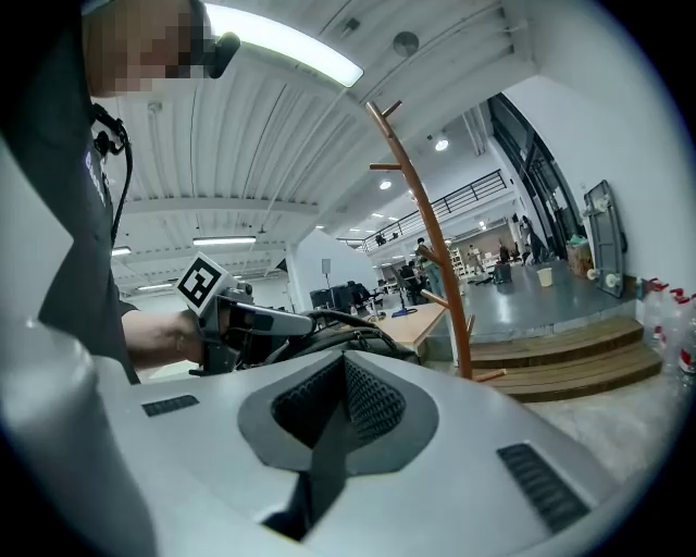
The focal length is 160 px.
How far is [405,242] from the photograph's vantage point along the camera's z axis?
5.933m

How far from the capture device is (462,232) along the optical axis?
5.365 m

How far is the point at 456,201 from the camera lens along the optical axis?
16.192 ft

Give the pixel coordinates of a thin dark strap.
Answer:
(324, 456)

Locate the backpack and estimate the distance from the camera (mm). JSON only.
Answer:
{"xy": [350, 336], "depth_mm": 204}

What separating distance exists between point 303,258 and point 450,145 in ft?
18.486

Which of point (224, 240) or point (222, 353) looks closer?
point (222, 353)

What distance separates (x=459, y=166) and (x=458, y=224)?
6.851 ft

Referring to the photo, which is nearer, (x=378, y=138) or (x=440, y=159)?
(x=378, y=138)

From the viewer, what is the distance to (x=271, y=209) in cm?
241.2

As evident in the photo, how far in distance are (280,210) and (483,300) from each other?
3866 mm

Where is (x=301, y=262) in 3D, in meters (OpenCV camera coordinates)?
(-1.163, -0.296, 4.066)

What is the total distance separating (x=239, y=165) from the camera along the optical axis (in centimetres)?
153.0

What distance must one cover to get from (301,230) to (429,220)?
11.550ft

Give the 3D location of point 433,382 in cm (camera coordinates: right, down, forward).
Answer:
(4.2, 5.3, 6.7)

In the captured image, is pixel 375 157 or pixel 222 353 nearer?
pixel 222 353

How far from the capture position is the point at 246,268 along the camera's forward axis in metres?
4.144

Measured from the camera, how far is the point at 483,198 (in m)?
4.269

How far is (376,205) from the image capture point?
188.52 inches
